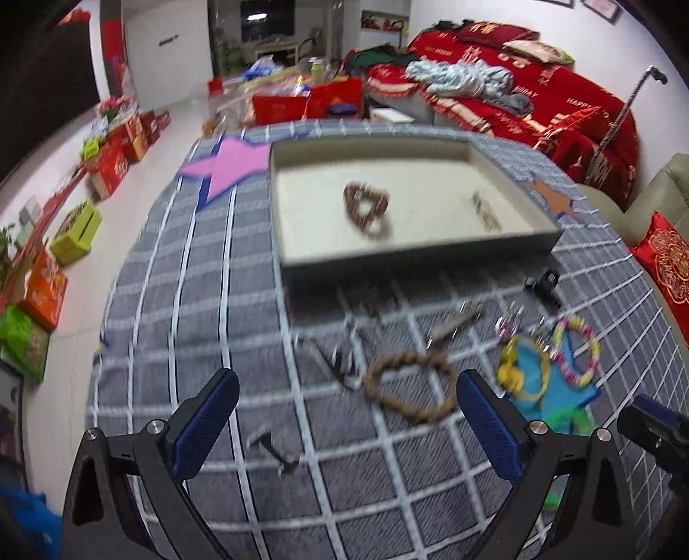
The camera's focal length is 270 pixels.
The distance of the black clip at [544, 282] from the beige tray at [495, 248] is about 6.0 cm.
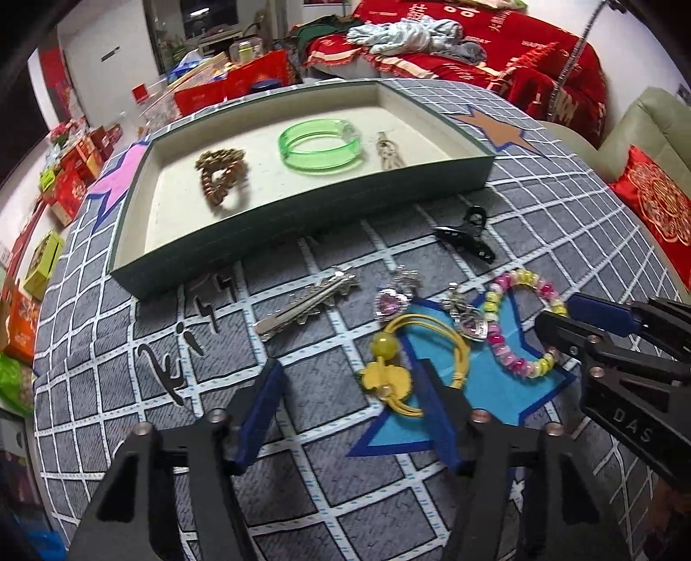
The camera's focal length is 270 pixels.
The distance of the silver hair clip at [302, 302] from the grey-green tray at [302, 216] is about 5.2 cm.
